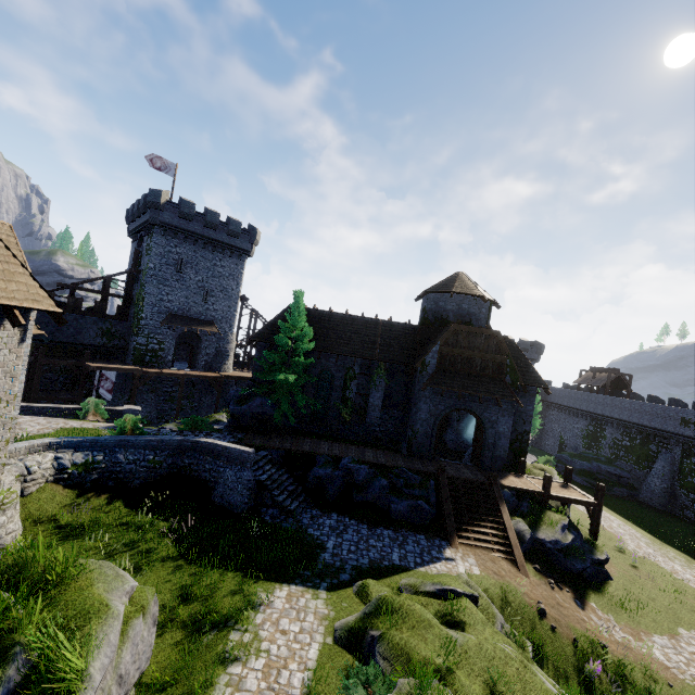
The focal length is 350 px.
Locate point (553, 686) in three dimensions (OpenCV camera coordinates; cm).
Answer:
(557, 919, 941)

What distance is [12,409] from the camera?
11.2 metres

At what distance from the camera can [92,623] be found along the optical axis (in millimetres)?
6250

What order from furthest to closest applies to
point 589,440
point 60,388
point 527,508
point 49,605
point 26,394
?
point 589,440
point 60,388
point 26,394
point 527,508
point 49,605

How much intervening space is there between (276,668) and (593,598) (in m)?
16.4

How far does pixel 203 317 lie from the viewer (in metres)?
38.0

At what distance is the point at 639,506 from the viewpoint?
34062 millimetres

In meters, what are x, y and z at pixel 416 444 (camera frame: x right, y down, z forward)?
(4.50, 6.34, 22.66)

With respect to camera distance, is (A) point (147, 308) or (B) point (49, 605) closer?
(B) point (49, 605)

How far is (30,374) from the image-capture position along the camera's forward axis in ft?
91.5

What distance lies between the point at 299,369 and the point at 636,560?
79.9 ft

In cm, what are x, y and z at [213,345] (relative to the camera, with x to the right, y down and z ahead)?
(-1506, -18, 3903)

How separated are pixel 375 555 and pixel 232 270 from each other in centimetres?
3382

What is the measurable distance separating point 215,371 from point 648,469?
48.5 metres

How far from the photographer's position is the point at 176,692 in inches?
299

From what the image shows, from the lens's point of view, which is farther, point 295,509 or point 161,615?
point 295,509

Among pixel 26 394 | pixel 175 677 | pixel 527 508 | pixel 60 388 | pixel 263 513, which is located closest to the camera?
pixel 175 677

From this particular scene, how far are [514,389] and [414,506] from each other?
1033cm

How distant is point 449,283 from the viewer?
27.2 m

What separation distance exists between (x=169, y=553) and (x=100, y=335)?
94.8ft

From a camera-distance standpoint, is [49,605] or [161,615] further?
[161,615]

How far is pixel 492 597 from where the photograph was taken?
13367 mm

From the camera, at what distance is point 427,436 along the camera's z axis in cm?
2269
